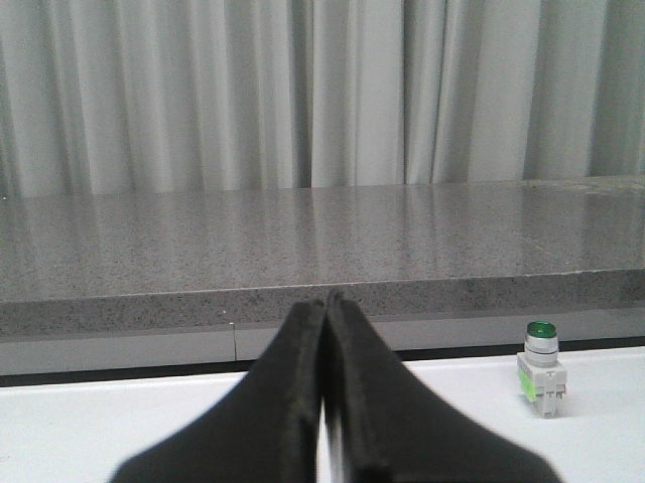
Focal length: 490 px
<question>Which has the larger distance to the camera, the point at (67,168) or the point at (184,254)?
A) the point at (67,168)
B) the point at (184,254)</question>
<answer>A) the point at (67,168)</answer>
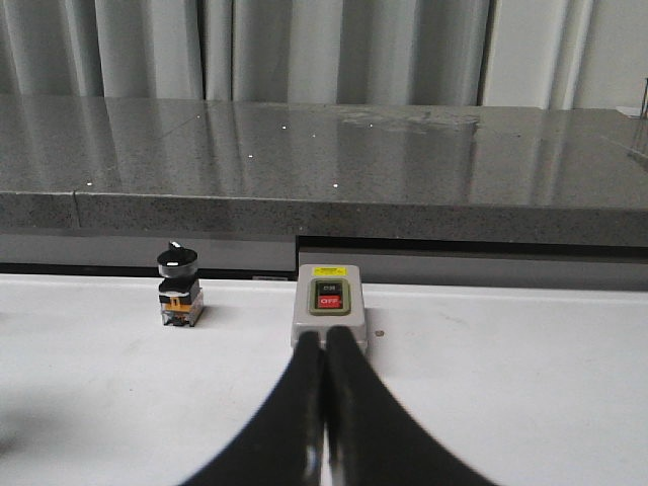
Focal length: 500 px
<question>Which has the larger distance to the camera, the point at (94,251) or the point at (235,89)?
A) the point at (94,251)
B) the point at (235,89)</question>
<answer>B) the point at (235,89)</answer>
